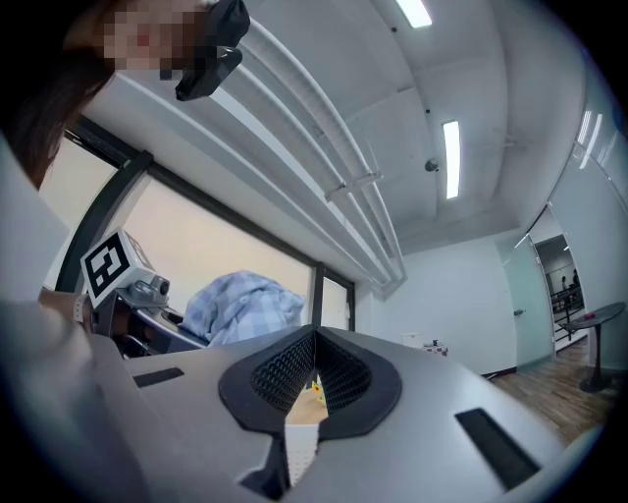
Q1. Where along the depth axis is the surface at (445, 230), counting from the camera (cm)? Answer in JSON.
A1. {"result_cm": 242.6}

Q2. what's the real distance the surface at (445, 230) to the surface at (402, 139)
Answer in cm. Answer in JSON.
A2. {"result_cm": 203.6}

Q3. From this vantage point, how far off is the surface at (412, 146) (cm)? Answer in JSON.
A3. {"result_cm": 161.3}

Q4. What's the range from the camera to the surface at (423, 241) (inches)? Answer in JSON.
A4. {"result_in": 105.3}

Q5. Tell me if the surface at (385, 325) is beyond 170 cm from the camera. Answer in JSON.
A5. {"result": true}

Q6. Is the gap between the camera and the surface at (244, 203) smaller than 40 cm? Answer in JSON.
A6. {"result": false}

